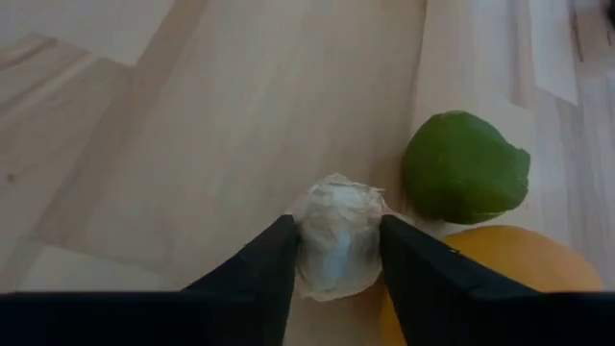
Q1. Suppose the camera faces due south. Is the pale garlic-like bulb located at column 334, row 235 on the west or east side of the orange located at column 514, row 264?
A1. East

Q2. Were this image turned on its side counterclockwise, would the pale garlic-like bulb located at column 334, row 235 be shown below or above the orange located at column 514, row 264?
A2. Below

